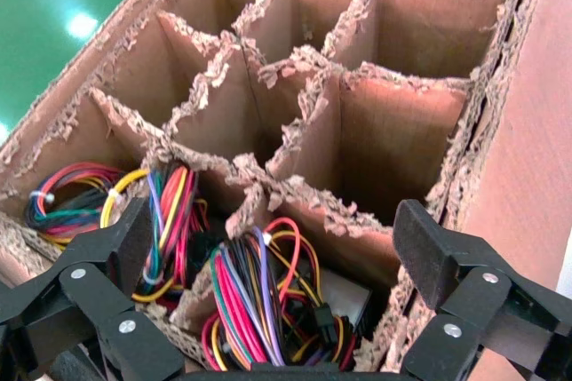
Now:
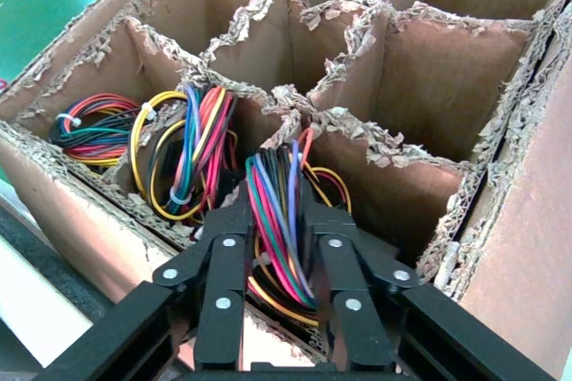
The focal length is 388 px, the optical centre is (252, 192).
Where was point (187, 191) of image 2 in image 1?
[159, 270]
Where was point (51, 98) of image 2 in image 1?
[23, 177]
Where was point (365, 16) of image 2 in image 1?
[316, 80]
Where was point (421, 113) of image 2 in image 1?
[382, 155]
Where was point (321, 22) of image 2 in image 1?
[279, 79]
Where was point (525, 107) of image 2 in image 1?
[462, 176]
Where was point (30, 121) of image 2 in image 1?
[4, 202]
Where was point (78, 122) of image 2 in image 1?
[51, 198]
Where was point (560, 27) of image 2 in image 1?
[490, 92]
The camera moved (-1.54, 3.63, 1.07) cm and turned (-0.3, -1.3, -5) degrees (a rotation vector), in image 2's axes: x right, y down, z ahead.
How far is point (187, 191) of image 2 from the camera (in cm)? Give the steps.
Same point in image 1: (159, 270)
Lens distortion: small
Corrected for the turn = (159, 270) rotated by (0.3, 1.3, 5) degrees = (162, 260)
Shift in y = 260 − 191 = 69 px
Pixels from centre = 260 − 192 = 68 px
Depth = (focal length × move down − pixels from centre × move ahead) / shift = (388 × 3.63 − 68 × 1.07) / 69 = (1408.44 − 72.76) / 69 = 1335.68 / 69 = 19.4 cm
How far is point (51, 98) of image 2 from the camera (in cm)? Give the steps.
Same point in image 1: (23, 177)
Lens distortion: small
Corrected for the turn = (23, 177) rotated by (0.3, 1.3, 5) degrees = (37, 156)
Shift in y = 156 − 98 = 58 px
Pixels from centre = 156 − 192 = -36 px
Depth = (focal length × move down − pixels from centre × move ahead) / shift = (388 × 3.63 − (-36) × 1.07) / 58 = (1408.44 − (-38.52)) / 58 = 1446.96 / 58 = 24.9 cm
